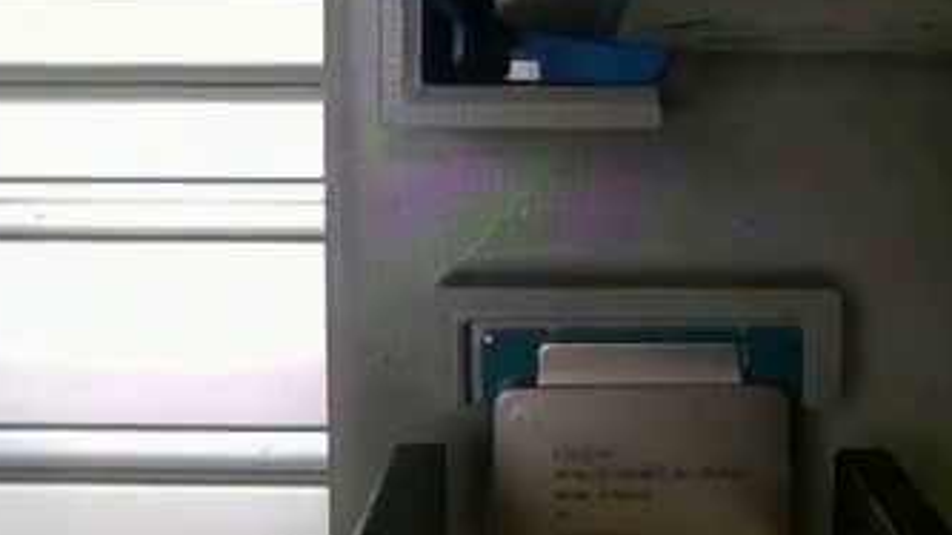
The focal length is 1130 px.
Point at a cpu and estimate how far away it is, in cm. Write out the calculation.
Pixel: (644, 510)
Endpoints: (487, 507), (793, 507)
Apparent size = 793 - 487 = 306 px
Physical size: about 4.3 cm
Depth = focal length * physical size / apparent size = 1130 * 4.3 / 306 = 15.9 cm
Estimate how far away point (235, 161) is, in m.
0.176
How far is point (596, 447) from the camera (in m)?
0.158
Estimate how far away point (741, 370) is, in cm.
16.0
